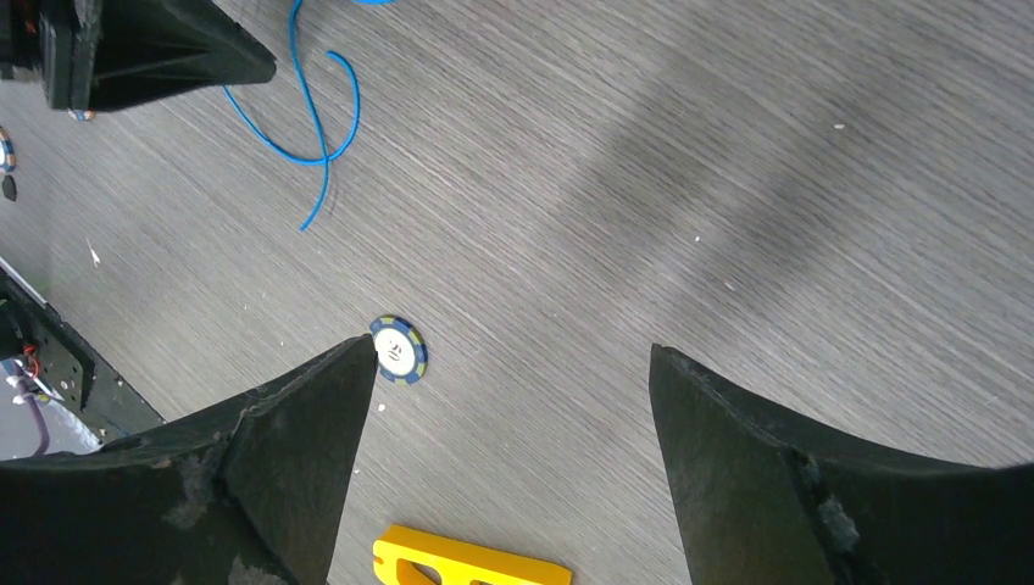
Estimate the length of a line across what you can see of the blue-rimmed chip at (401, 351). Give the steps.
Physical size ~ 4.0 cm
Endpoints: (393, 314), (409, 384)
Apparent size = sqrt((409 - 393)**2 + (384 - 314)**2) = 72 px
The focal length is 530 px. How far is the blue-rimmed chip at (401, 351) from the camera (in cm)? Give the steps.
Depth = focal length * physical size / apparent size = 530 * 4.0 / 72 = 29.4 cm
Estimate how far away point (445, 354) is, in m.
0.274
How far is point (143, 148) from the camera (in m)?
0.331
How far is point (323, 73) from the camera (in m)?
0.252
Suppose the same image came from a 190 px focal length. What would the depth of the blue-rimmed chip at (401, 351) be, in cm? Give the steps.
Depth = focal length * physical size / apparent size = 190 * 4.0 / 72 = 10.6 cm
